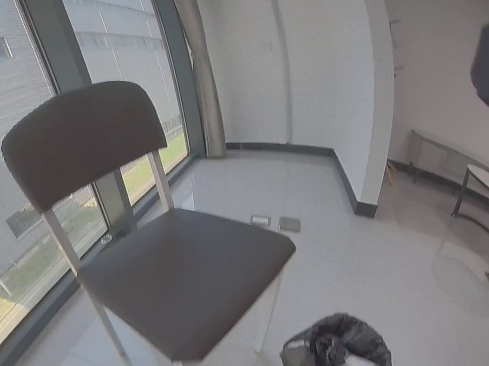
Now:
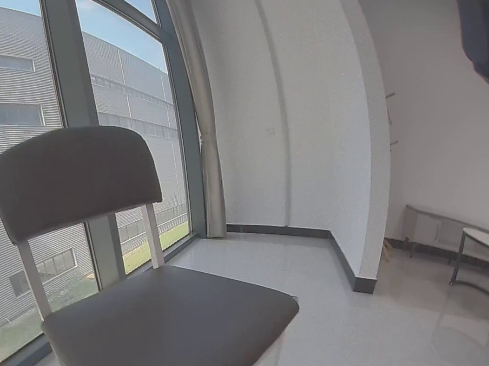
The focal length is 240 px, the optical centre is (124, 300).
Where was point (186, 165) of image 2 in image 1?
[177, 84]
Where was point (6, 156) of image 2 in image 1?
[14, 132]
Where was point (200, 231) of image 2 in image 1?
[199, 152]
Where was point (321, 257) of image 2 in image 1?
[324, 176]
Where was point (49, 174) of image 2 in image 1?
[60, 144]
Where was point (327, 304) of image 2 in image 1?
[329, 227]
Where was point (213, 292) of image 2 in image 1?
[221, 235]
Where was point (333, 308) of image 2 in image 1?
[334, 231]
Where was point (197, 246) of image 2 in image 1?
[198, 168]
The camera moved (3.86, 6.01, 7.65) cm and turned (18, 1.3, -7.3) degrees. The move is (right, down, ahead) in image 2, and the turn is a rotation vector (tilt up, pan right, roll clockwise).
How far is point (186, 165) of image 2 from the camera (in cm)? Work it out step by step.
In image 1: (177, 84)
Lens distortion: too large to triangulate
Depth: about 214.6 cm
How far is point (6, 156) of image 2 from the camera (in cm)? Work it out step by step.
In image 1: (14, 132)
Lens distortion: too large to triangulate
Depth: about 37.8 cm
